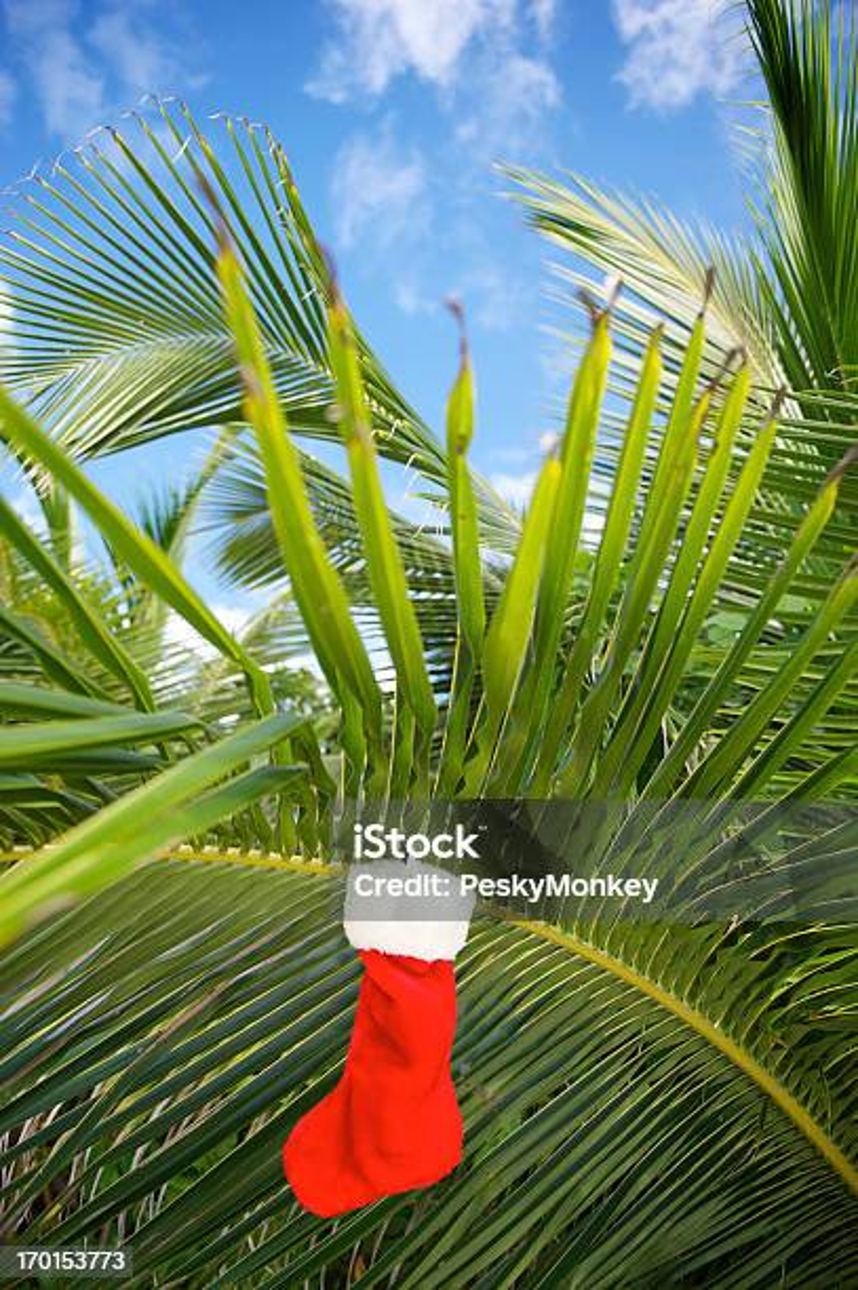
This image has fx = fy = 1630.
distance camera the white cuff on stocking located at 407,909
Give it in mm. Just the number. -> 1921
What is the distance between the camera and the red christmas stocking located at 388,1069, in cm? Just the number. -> 190.0
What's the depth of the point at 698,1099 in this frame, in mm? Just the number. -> 2524
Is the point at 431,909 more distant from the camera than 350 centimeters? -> nope
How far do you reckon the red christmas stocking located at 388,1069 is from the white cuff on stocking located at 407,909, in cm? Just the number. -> 18.6
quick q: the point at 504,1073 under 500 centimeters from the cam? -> yep
